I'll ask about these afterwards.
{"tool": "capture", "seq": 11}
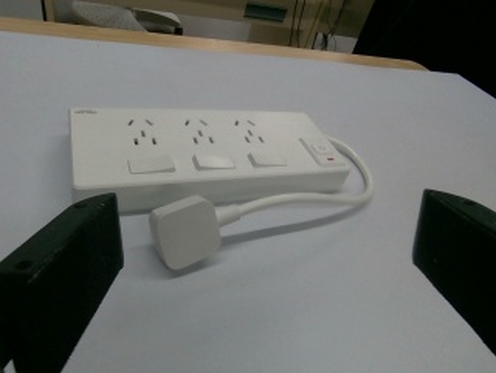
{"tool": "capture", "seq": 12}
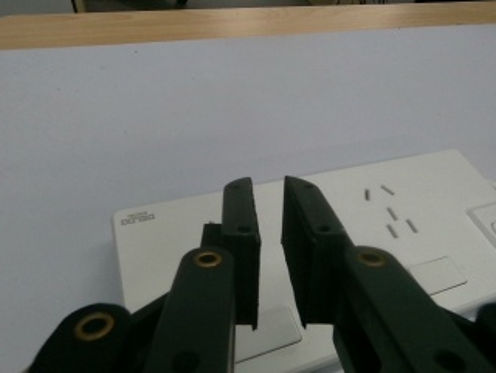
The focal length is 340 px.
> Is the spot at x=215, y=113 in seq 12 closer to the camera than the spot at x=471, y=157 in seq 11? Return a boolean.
true
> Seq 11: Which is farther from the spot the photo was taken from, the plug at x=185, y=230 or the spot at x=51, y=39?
the spot at x=51, y=39
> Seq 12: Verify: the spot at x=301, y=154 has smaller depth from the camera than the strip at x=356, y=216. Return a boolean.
false
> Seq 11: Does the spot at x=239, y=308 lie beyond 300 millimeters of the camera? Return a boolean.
false
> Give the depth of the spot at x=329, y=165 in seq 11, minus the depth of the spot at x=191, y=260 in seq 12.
209 millimeters
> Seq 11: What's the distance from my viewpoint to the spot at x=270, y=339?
185 millimeters
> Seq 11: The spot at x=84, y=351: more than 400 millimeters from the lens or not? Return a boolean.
false
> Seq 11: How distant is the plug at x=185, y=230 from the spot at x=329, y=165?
143 millimeters
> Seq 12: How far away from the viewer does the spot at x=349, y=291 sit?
69 millimeters
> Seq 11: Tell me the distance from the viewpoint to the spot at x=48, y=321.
64 millimeters
